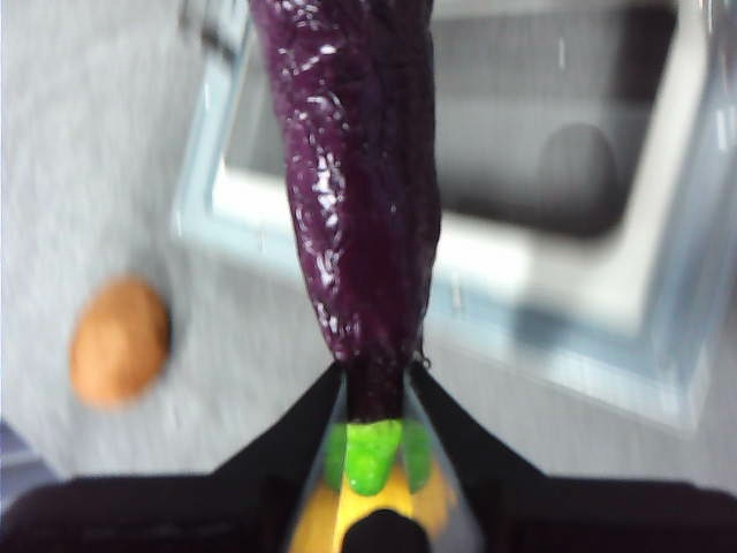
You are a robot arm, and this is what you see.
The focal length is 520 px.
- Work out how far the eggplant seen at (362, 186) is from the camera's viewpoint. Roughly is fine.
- The eggplant seen at (362, 186) sits about 0.10 m away.
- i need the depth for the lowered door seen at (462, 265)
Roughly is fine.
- Looks like 0.21 m.
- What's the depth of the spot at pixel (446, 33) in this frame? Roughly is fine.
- 0.27 m from the camera.
